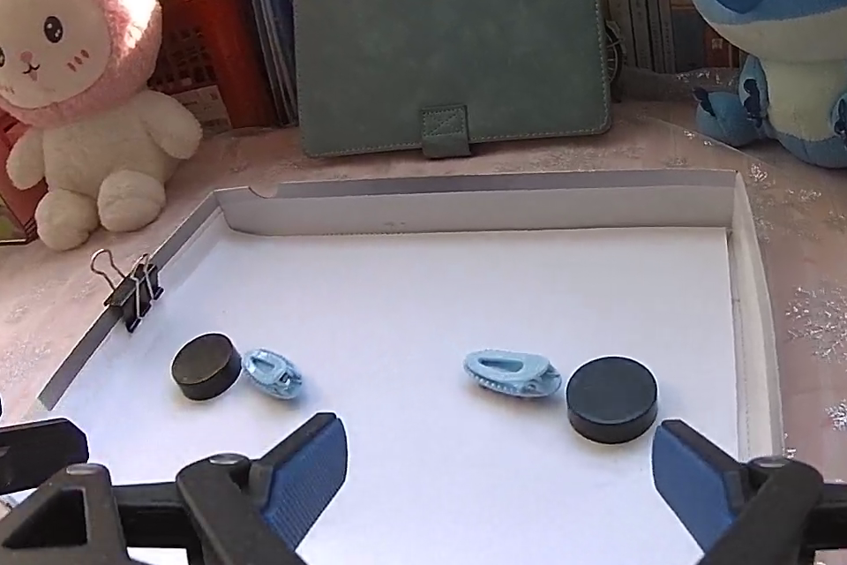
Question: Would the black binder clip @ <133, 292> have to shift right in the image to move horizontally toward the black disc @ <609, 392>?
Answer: Yes

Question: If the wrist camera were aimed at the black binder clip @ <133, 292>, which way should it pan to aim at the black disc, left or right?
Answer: Right

